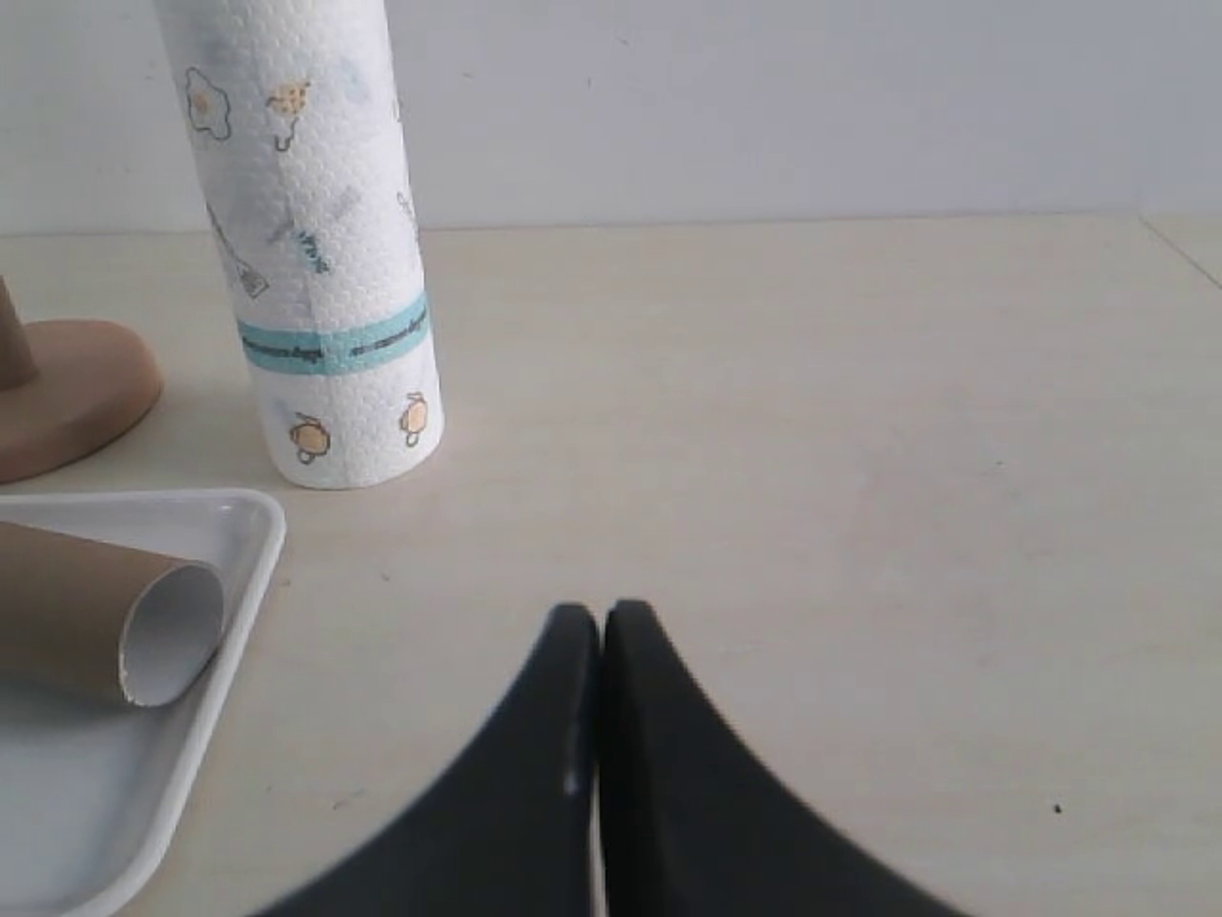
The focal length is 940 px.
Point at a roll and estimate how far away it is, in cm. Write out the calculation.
Location: (287, 81)
Edges: (219, 250), (414, 216)
Size in pixels = √((414 − 219)² + (250 − 216)²) = 198 px
Physical size ≈ 7.7 cm
Depth = focal length × physical size ÷ size in pixels = 940 × 7.7 ÷ 198 = 36.6 cm
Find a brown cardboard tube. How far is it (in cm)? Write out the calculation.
Location: (107, 621)
Edges: (86, 696), (117, 546)
Size in pixels = √((117 − 86)² + (696 − 546)²) = 153 px
Physical size ≈ 5.0 cm
Depth = focal length × physical size ÷ size in pixels = 940 × 5.0 ÷ 153 = 30.7 cm
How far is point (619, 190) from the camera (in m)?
0.646
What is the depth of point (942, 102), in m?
0.610
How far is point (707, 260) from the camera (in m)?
0.614
